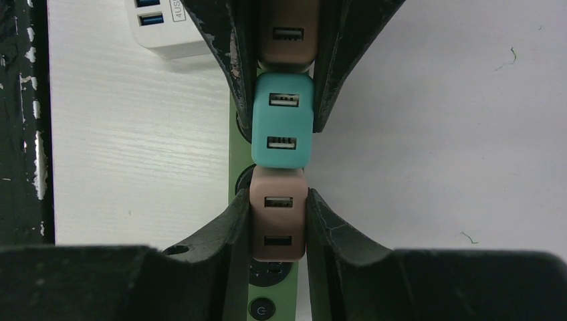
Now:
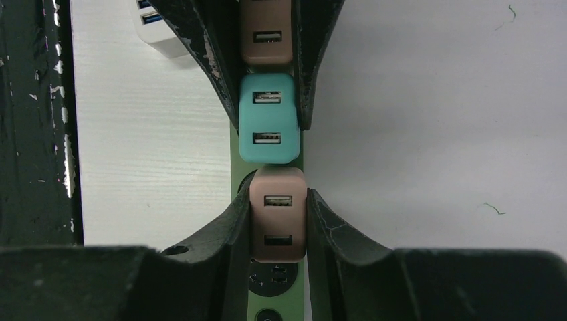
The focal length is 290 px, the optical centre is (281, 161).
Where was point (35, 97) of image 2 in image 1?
[0, 86]
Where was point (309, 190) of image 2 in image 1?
on the gripper
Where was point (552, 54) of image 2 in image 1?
[542, 100]
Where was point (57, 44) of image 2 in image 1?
[29, 27]
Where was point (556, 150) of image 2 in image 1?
[530, 189]
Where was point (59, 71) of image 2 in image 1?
[31, 60]
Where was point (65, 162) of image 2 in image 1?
[36, 162]
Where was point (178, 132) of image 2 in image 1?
[167, 140]
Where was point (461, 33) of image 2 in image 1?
[464, 68]
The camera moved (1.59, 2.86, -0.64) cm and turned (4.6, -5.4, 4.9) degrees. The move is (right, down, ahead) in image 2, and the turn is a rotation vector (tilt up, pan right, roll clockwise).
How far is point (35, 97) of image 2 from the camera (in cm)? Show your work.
In image 1: (0, 86)
Lens distortion: small
With the camera's turn undone = (0, 86) rotated by (-4.6, 5.4, -4.9) degrees = (48, 136)
Shift in y = 136 − 97 = 39 px
Pixels from centre = 136 − 161 = -25 px
Depth = (focal length × move down − pixels from centre × move ahead) / shift = (290 × 2.86 − (-25) × (-0.64)) / 39 = (829.4 − 16) / 39 = 813.4 / 39 = 20.9 cm
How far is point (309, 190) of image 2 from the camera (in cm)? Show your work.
In image 1: it moves with the camera, so can't triangulate
Depth ≈ 13.5 cm
